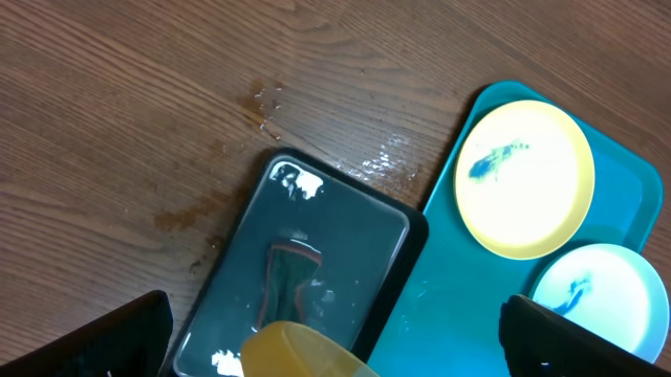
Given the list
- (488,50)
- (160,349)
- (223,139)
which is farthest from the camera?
(488,50)

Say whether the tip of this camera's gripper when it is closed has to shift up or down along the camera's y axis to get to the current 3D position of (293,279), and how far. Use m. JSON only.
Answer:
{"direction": "down", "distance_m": 0.062}

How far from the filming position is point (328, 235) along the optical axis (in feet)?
1.215

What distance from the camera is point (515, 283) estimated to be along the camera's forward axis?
0.423 meters

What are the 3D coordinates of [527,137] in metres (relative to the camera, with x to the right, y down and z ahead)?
(0.229, -0.062, 0.406)

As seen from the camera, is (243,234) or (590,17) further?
(590,17)

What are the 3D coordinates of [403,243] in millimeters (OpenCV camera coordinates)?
(75, 61, 386)

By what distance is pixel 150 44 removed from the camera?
329 millimetres

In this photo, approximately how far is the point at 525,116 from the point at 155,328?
0.429 metres

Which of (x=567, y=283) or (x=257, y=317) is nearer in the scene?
(x=257, y=317)

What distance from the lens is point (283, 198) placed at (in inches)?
14.13

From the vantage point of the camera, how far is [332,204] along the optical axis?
36.9 centimetres

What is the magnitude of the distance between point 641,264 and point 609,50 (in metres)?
0.276

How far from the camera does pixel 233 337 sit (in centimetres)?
35.7

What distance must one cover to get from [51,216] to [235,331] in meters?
0.210

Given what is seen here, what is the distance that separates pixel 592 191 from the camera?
41.3cm

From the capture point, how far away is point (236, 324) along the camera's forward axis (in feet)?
1.171

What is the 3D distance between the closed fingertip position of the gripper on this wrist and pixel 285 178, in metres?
0.271

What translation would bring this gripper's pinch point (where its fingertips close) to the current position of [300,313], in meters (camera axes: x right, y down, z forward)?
(-0.039, 0.101, 0.274)

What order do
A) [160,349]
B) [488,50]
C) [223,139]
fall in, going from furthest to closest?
[488,50] > [223,139] > [160,349]

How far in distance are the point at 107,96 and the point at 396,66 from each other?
0.296 m

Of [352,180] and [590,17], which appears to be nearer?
[352,180]

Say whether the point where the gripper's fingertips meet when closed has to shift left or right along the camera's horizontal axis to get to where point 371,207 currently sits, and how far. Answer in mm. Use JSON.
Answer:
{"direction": "right", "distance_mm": 39}

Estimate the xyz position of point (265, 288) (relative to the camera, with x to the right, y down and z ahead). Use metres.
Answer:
(-0.075, 0.105, 0.361)

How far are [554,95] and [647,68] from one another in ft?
0.480

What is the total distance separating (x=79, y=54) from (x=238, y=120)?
0.156 m

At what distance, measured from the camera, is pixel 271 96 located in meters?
0.354
